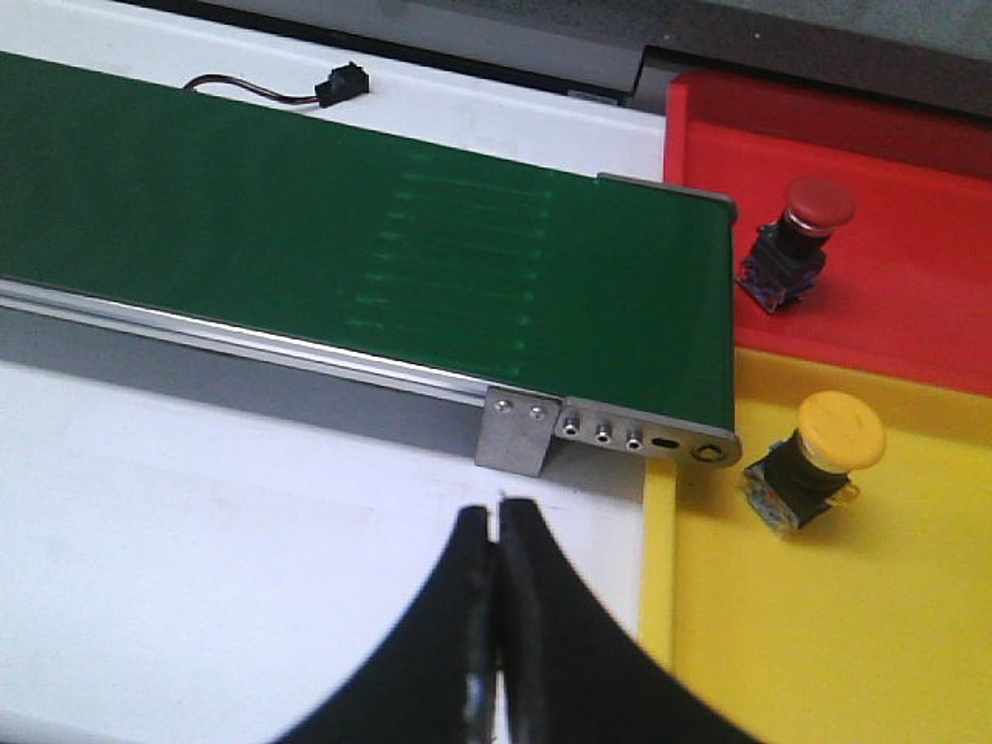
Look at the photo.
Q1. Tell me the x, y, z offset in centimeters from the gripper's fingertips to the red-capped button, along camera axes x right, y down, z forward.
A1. (17.3, -11.4, 29.8)

